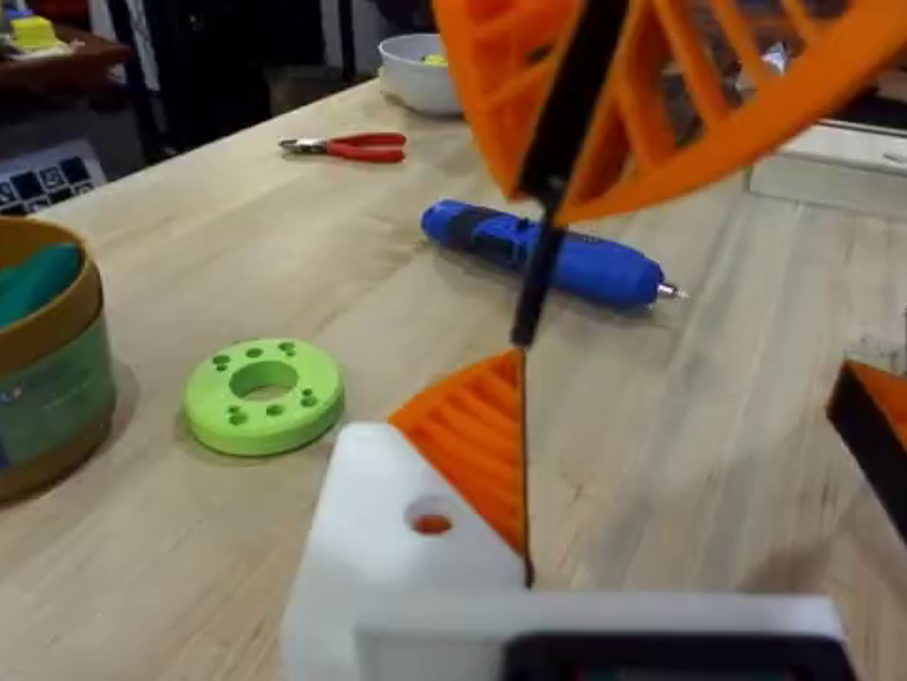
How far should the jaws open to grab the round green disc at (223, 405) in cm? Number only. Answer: 8.8
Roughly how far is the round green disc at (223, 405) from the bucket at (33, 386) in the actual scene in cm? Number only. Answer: 8.9
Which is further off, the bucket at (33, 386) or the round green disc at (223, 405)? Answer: round green disc
